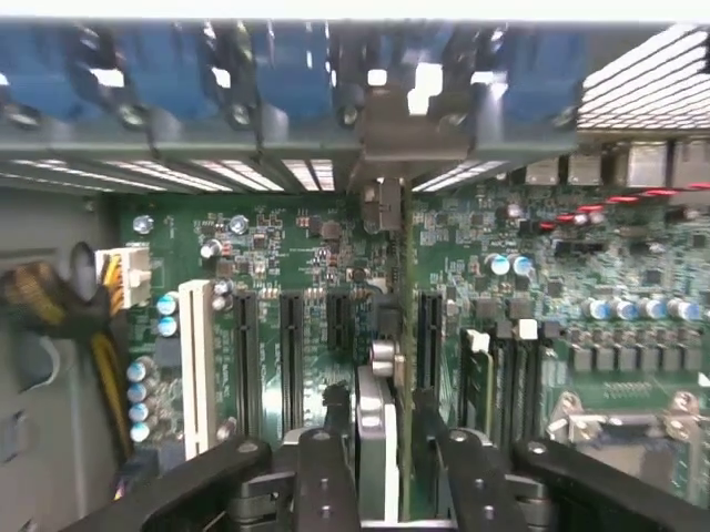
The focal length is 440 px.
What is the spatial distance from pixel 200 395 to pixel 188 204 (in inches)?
3.25

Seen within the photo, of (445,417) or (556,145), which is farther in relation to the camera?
(445,417)

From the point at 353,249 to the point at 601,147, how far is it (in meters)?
0.11

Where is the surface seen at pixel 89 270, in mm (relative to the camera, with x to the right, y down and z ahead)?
(-109, 0, 178)

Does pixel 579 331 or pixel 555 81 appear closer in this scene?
pixel 555 81

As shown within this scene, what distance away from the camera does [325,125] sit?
0.08 meters

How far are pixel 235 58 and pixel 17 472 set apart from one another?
150mm

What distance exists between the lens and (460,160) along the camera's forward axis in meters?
0.09

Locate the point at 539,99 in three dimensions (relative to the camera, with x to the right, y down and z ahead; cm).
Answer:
(3.2, -3.0, 7.5)

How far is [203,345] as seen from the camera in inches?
7.29

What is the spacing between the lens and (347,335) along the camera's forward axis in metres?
0.20

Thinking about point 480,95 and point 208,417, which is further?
point 208,417

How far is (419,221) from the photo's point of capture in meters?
0.19

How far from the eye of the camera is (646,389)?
20.4 centimetres

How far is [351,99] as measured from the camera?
82 mm

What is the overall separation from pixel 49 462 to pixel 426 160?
0.17m

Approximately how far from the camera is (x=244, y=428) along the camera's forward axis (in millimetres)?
197
